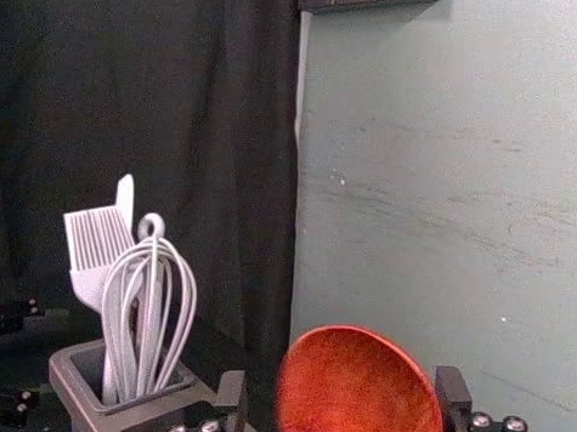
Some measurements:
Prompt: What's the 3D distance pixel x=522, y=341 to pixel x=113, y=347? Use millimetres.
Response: About 587 millimetres, straight-line.

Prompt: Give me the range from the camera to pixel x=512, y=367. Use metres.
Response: Estimated at 0.665 metres.

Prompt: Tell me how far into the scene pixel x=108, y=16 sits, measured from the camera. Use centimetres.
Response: Close to 73.6 centimetres.

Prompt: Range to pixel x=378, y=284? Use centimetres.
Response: 82.4 centimetres from the camera.

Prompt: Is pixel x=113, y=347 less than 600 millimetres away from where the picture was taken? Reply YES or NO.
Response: YES

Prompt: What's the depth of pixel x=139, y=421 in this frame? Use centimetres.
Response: The camera is 22.5 centimetres from pixel x=139, y=421.

